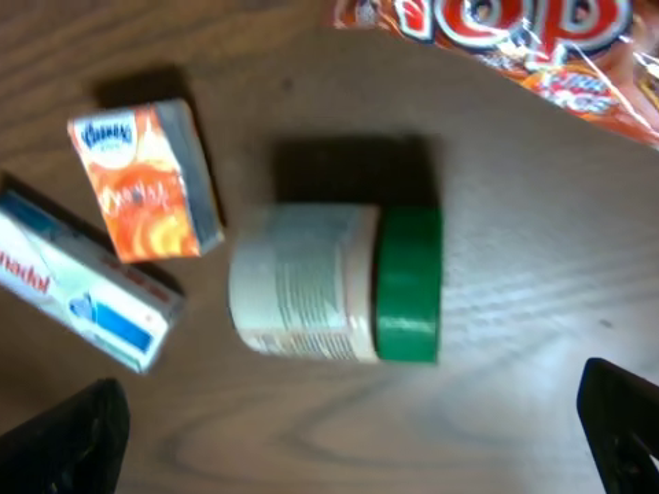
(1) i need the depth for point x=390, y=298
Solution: Approximately 16.2 centimeters
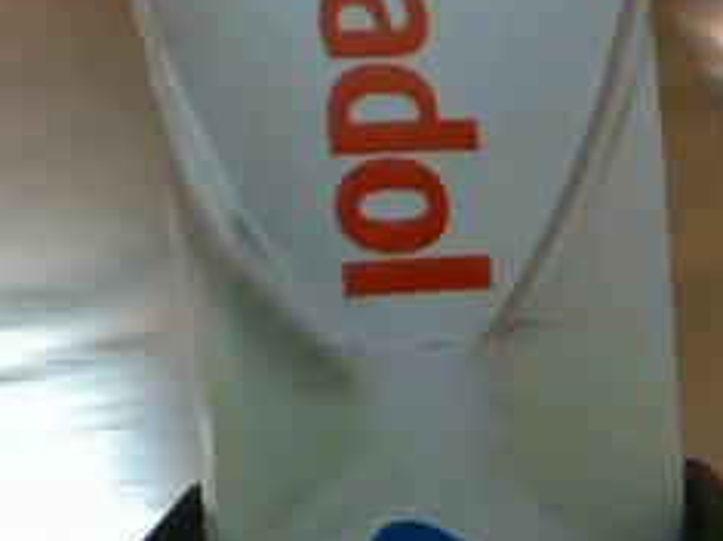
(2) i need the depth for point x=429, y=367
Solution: Approximately 8.0 centimeters
